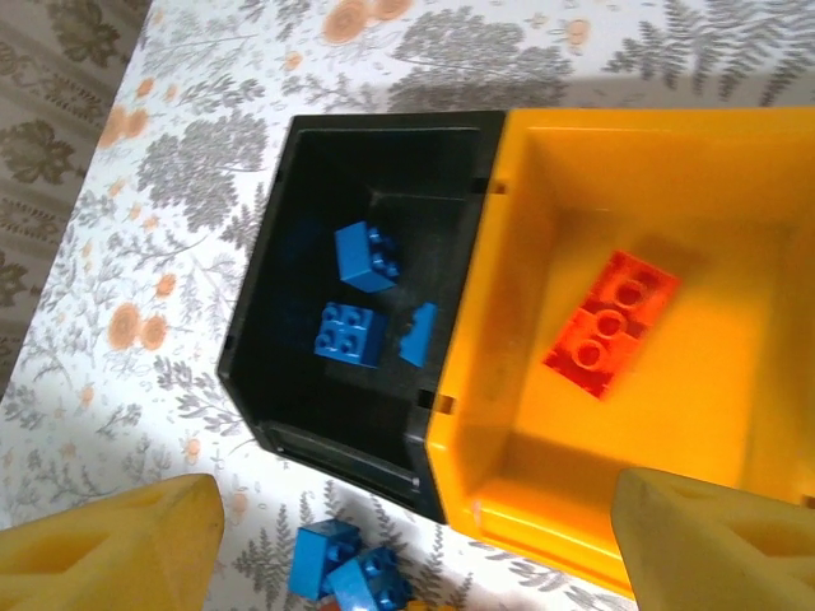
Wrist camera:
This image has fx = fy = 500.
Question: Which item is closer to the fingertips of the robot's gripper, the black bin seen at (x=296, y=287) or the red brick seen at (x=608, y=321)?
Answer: the red brick

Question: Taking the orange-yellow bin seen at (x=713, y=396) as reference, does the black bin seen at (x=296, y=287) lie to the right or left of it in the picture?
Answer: left

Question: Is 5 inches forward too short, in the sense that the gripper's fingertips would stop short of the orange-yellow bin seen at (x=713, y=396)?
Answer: no

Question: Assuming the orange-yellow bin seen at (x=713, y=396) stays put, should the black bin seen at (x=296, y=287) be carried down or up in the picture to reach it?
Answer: down

